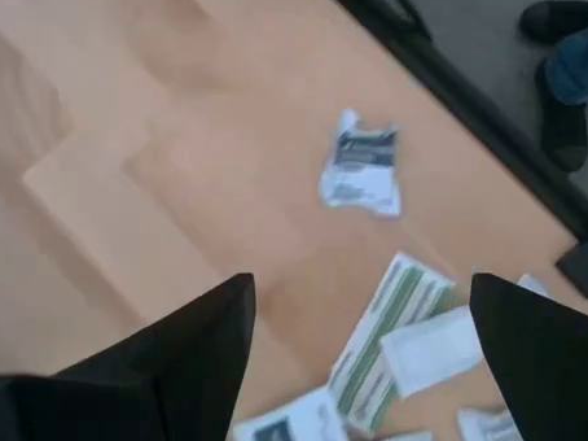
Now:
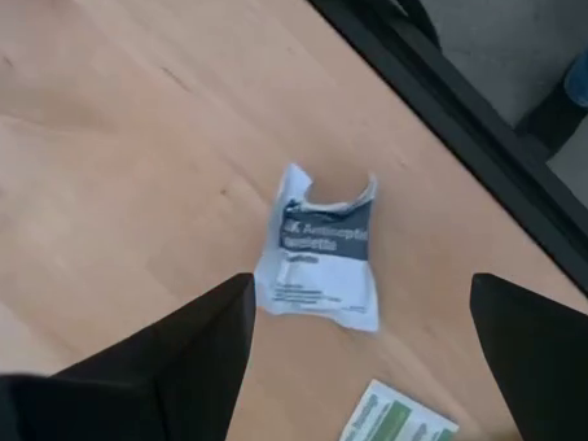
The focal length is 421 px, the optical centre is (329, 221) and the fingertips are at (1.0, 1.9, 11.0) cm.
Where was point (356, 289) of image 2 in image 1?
[386, 188]
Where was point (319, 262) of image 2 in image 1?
[362, 171]
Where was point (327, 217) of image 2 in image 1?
[367, 141]
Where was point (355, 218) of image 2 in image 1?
[385, 142]
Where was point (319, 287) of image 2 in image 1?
[362, 186]
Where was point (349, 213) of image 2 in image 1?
[381, 139]
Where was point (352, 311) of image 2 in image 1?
[383, 204]
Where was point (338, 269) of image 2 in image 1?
[374, 175]
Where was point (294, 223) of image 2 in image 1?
[347, 144]
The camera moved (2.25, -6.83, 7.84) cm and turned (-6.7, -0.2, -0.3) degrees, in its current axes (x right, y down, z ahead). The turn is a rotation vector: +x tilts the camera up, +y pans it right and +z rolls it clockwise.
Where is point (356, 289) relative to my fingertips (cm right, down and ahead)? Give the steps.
In image 1: (386, 188)
Lens distortion: small
Corrected for the turn = (386, 188) rotated by (6.7, 0.2, 0.3) degrees = (389, 138)
Disparity in y = 138 - 289 = -151 px
Pixels from centre = 138 - 221 = -83 px
Depth = (focal length × move down - pixels from centre × move ahead) / disparity = (421 × (-6.83) - (-83) × 7.84) / (-151) = (-2875.43 - (-650.72)) / (-151) = -2224.71 / (-151) = 14.7 cm
Right of the camera = (x - centre x) × depth / focal length = (356 - 329) × 14.7 / 421 = 0.9 cm
Down from the camera = (y - centre y) × depth / focal length = (289 - 221) × 14.7 / 421 = 2.4 cm
From the fingertips = (right, down, depth) - fingertips = (0.9, 2.4, 14.7) - (1.0, 1.9, 11.0) = (-0.1, 0.5, 3.7) cm
Is that point where the fingertips would close? no
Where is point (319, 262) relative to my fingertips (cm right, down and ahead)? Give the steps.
In image 1: (362, 171)
Lens distortion: small
Corrected for the turn = (362, 171) rotated by (6.7, 0.2, 0.3) degrees = (365, 120)
Disparity in y = 120 - 262 = -142 px
Pixels from centre = 120 - 221 = -101 px
Depth = (focal length × move down - pixels from centre × move ahead) / disparity = (421 × (-6.83) - (-101) × 7.84) / (-142) = (-2875.43 - (-791.84)) / (-142) = -2083.59 / (-142) = 14.7 cm
Right of the camera = (x - centre x) × depth / focal length = (319 - 329) × 14.7 / 421 = -0.3 cm
Down from the camera = (y - centre y) × depth / focal length = (262 - 221) × 14.7 / 421 = 1.4 cm
From the fingertips = (right, down, depth) - fingertips = (-0.3, 1.4, 14.7) - (1.0, 1.9, 11.0) = (-1.3, -0.5, 3.7) cm
Is that point where the fingertips would close? no
